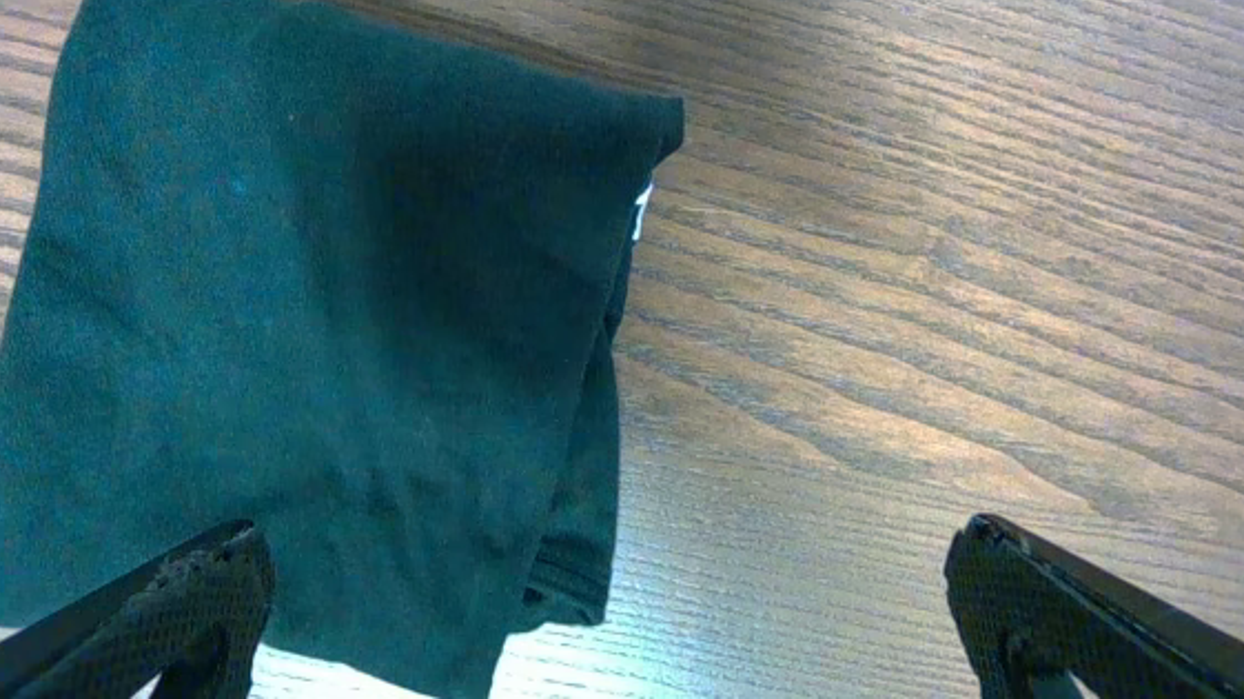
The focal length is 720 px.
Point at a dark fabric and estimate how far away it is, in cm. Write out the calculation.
Position in the image: (313, 313)
Edges: (18, 279), (613, 376)
Size in pixels = sqrt((613 - 18)**2 + (376 - 279)**2) = 603 px
Physical size ~ 15.1 cm
Distance from the camera = focal length * physical size / size in pixels = 720 * 15.1 / 603 = 18.0 cm
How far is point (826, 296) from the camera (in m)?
0.23
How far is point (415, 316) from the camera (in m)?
0.18
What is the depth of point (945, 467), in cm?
22.7
